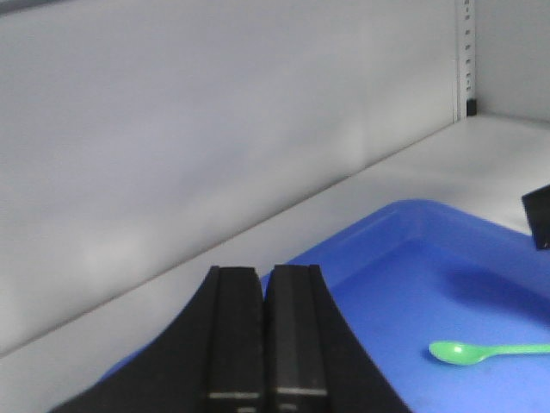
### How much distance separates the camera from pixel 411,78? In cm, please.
56.1 centimetres

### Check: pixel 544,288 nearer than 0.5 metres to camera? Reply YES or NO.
YES

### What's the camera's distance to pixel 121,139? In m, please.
0.387 metres

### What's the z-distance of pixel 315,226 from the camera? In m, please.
0.464 metres

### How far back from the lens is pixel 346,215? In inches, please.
18.5 inches

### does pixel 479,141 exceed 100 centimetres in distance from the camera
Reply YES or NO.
NO

